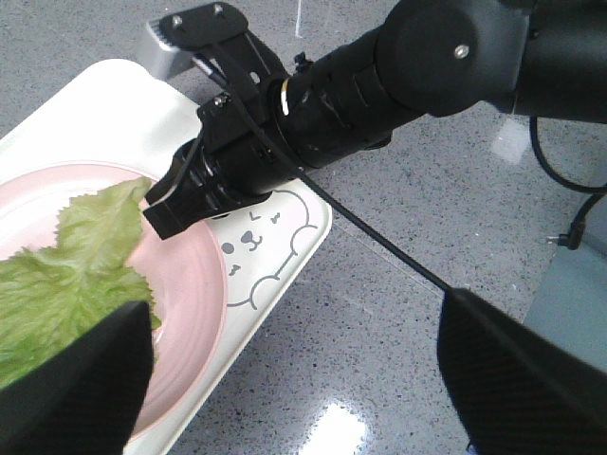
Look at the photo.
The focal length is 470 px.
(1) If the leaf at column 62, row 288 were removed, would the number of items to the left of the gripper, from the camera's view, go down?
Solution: Yes.
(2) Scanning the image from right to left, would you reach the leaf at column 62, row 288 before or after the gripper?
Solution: After.
